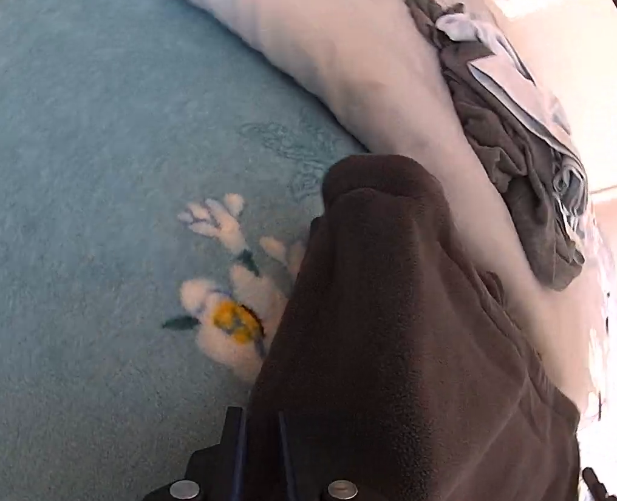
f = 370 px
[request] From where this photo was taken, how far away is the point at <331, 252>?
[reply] 0.146 m
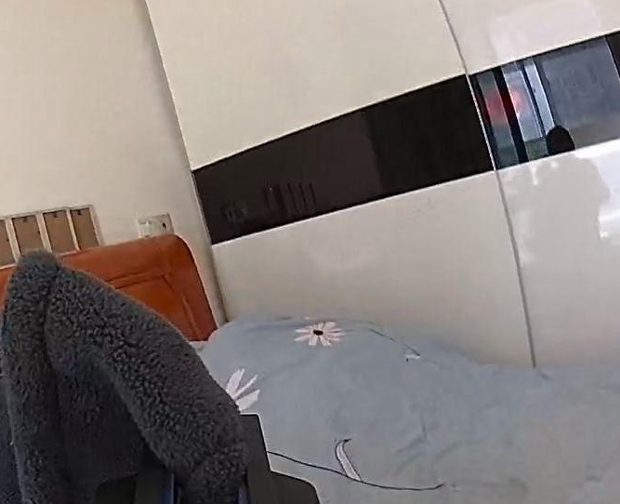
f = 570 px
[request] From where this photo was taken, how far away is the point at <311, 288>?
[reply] 1.975 m
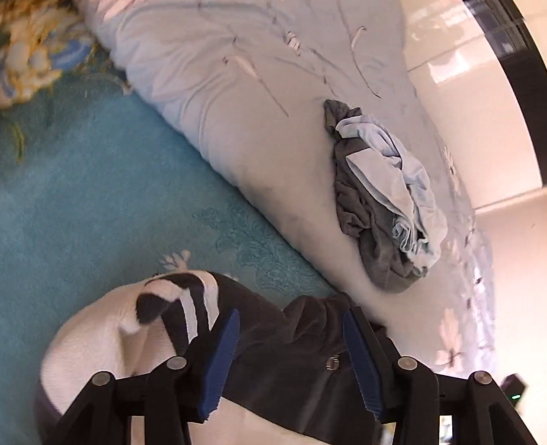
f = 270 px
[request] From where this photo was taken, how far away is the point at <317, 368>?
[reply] 0.308 m
